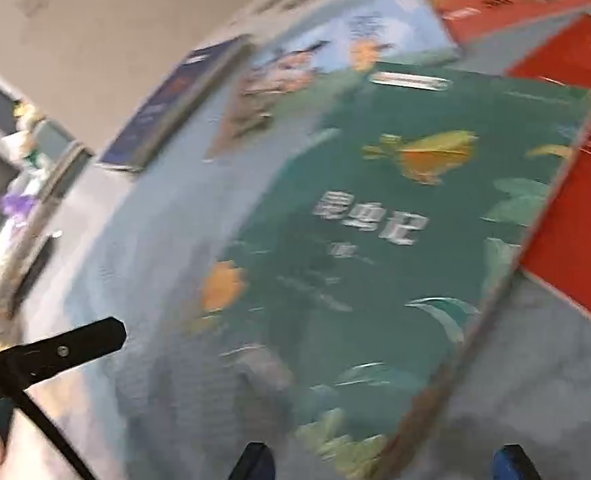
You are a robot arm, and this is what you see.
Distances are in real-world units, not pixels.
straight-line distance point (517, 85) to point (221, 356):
22.5 centimeters
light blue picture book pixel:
(335, 56)
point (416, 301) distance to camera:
16.3 centimeters
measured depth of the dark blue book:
48.4 centimeters
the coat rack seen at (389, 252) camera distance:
Not found
